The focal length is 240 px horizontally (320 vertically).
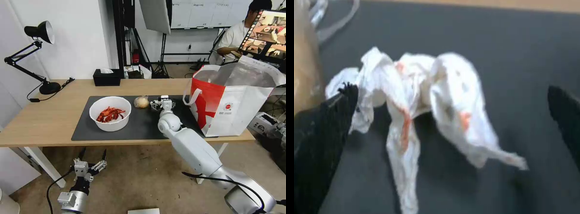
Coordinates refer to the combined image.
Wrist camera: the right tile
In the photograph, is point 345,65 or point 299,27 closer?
point 299,27

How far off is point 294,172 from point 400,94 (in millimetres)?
55

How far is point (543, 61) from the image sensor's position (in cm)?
19.6

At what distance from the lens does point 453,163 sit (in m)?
0.138

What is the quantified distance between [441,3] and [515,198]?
16.8cm

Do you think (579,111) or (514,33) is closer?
(579,111)

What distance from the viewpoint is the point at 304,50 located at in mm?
131

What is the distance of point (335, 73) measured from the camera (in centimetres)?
17.0

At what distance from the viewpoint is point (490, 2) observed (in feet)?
0.829

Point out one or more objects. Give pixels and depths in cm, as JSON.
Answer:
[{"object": "crumpled white tissue", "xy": [452, 107], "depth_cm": 11.4}]

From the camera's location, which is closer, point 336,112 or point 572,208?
point 336,112

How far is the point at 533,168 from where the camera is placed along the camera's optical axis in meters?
0.141

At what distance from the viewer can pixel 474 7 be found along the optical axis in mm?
237

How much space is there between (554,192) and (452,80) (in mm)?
77

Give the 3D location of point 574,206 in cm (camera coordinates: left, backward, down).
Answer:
(-7.5, -13.0, 4.1)

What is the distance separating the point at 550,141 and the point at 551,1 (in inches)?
6.63

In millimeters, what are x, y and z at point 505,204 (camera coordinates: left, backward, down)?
(-36, -128, 39)

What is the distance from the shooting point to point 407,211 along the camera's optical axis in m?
0.120
